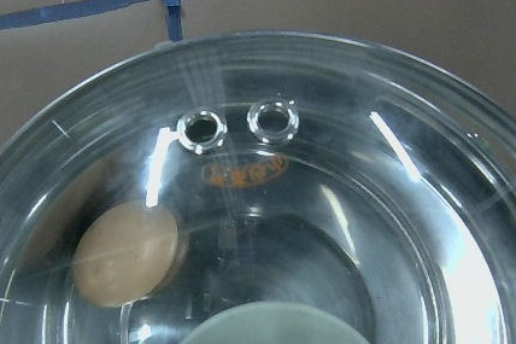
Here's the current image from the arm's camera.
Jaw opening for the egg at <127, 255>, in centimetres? 5.5 centimetres.
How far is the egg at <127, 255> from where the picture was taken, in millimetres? 259 millimetres.
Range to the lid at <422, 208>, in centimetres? 23.8 centimetres.
